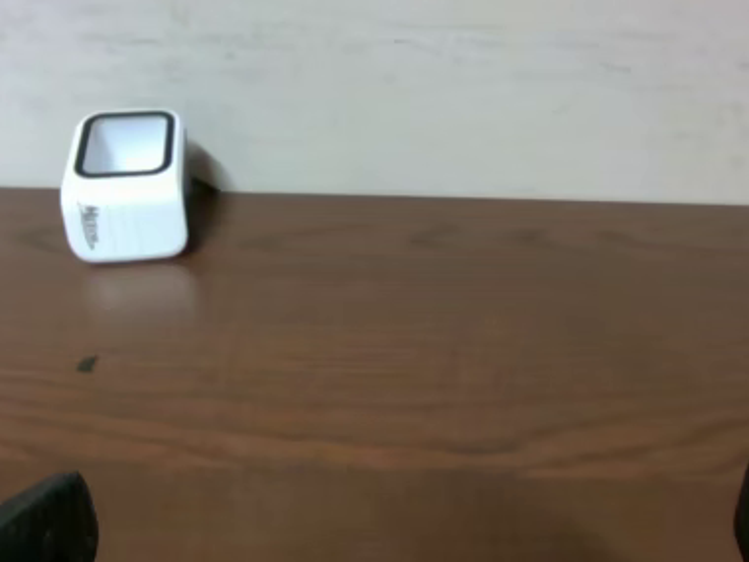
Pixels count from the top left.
Q: How far should the end effector advance along its axis to be level with the scanner?
A: approx. 375 mm
Q: From the jaws, how far left or right is the scanner?
A: left 200 mm
